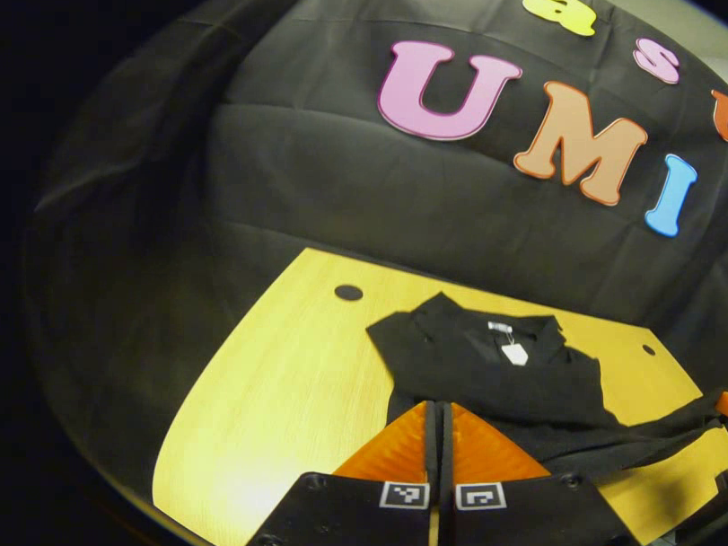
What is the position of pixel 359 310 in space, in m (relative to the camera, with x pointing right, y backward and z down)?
(-0.009, -0.477, 0.071)

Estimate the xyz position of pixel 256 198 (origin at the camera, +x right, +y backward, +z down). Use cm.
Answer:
(-28.8, -67.9, -21.1)

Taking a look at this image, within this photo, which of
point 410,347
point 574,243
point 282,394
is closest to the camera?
point 282,394

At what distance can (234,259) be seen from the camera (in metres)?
0.779

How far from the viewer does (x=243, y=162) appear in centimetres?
64.2

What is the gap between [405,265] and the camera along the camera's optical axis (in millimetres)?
709

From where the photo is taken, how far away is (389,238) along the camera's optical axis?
678 mm

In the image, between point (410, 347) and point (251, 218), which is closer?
point (410, 347)

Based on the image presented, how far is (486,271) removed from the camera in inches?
26.73

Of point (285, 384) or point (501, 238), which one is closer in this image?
point (285, 384)

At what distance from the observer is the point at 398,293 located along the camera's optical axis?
555 mm

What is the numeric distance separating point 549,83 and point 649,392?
0.839 metres

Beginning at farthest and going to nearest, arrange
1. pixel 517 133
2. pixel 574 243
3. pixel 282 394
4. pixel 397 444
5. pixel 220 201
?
pixel 220 201
pixel 574 243
pixel 517 133
pixel 282 394
pixel 397 444

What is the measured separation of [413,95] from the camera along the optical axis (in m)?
0.523

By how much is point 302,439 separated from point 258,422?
5.1 centimetres

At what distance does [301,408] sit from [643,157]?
938 millimetres

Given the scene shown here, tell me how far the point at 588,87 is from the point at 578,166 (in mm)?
260

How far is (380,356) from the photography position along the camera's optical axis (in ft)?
1.232

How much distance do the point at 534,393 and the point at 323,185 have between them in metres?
0.633

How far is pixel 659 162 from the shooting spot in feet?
1.270

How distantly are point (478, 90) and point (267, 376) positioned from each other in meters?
0.718

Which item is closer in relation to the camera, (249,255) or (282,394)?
(282,394)

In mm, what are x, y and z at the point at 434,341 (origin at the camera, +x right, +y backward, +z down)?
(99, -395, 115)
